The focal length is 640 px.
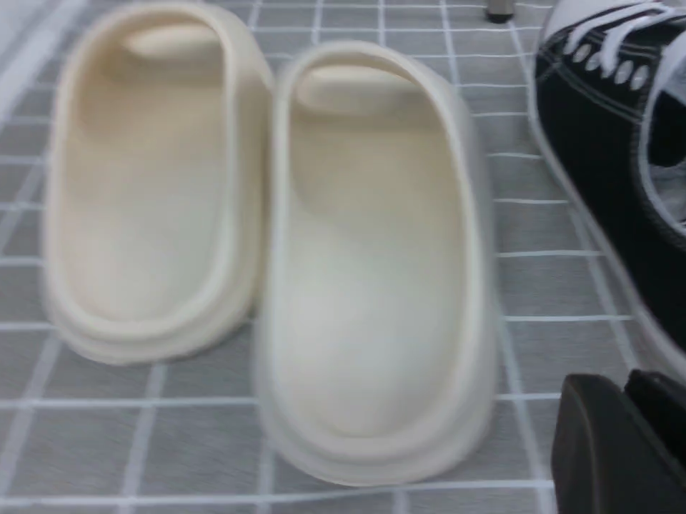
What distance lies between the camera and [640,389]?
107mm

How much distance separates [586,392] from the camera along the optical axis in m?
0.10

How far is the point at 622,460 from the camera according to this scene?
8.8 centimetres

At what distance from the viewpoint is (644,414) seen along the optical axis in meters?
0.10

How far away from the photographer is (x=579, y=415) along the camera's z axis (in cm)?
10.4
